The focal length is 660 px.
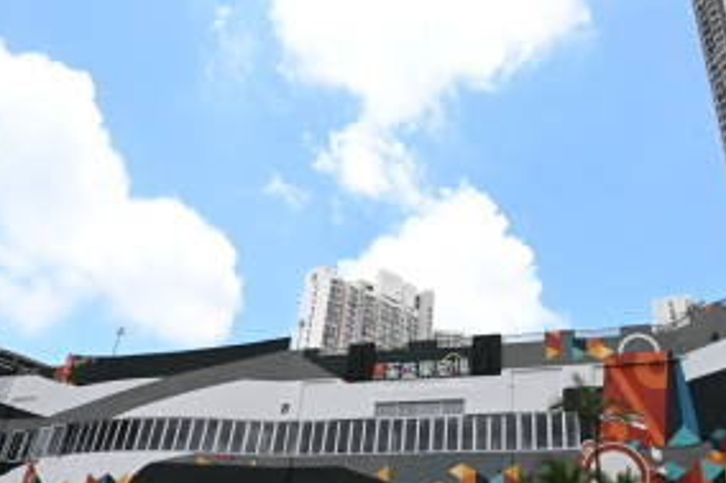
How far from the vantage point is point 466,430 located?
31.0 m

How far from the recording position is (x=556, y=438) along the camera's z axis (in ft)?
95.7

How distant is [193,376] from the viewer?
36.7 meters

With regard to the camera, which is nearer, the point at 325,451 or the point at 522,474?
the point at 522,474

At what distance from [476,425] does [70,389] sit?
24.0 metres

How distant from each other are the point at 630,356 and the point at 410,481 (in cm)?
1168

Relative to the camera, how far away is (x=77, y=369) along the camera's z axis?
4344cm

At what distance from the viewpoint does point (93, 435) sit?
37056mm

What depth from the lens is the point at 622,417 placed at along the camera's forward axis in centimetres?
2596

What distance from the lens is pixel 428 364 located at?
112 feet

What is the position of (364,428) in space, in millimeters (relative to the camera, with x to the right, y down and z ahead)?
(380, 9423, 33186)

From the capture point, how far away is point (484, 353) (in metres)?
33.0

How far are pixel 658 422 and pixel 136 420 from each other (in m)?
25.9

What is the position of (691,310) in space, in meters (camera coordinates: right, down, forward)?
(13.94, 2.91, 25.66)

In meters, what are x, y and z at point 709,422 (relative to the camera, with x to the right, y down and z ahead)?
(13.16, 6.86, 22.80)

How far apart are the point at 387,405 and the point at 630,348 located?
12.4 metres

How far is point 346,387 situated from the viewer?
34580 millimetres

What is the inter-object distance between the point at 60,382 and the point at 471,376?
2629cm

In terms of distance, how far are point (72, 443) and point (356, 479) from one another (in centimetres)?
1809
